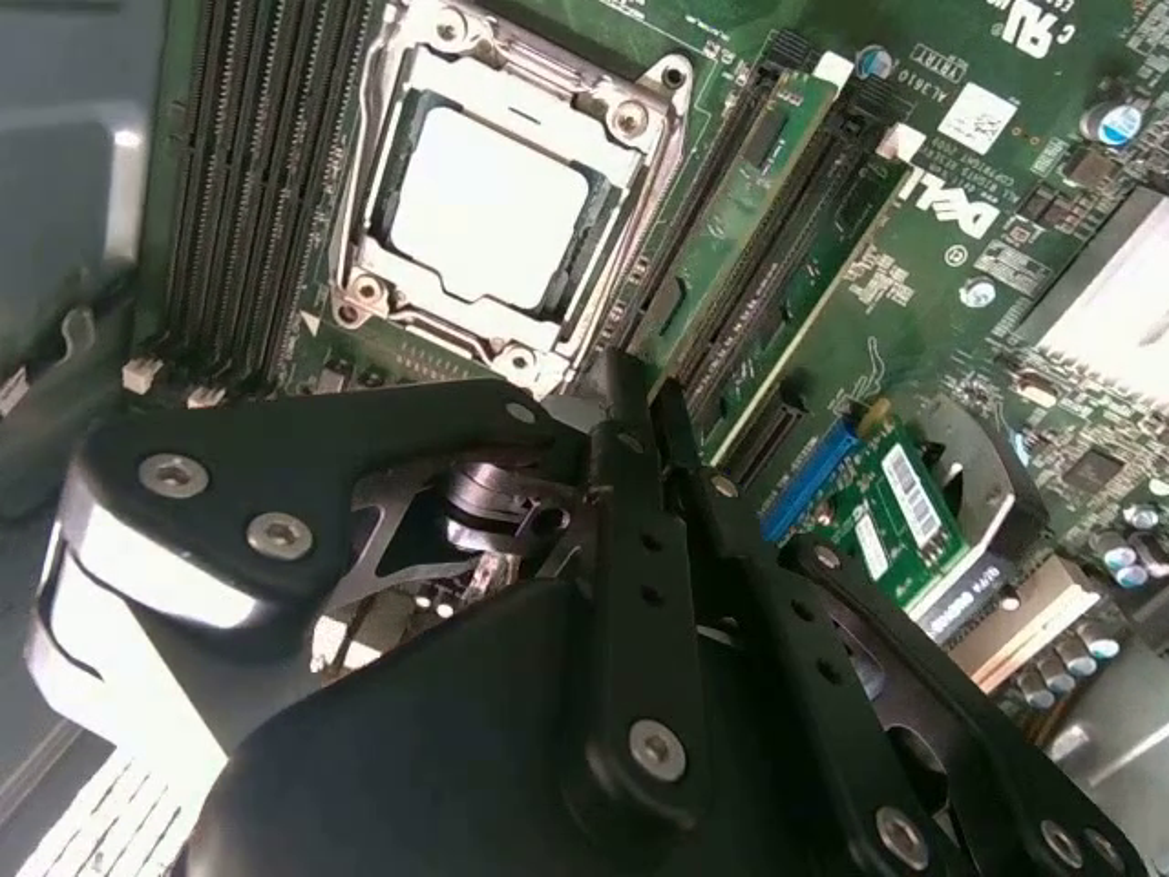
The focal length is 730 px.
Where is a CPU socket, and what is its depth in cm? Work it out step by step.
Location: (514, 169)
Endpoints: (465, 355), (541, 39)
Apparent size = √((541 - 465)² + (355 - 39)²) = 325 px
Physical size ≈ 8.3 cm
Depth = focal length · physical size / apparent size = 730 · 8.3 / 325 = 18.6 cm
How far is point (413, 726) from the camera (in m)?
0.065
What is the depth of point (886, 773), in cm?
7.4
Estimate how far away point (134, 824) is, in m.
0.191
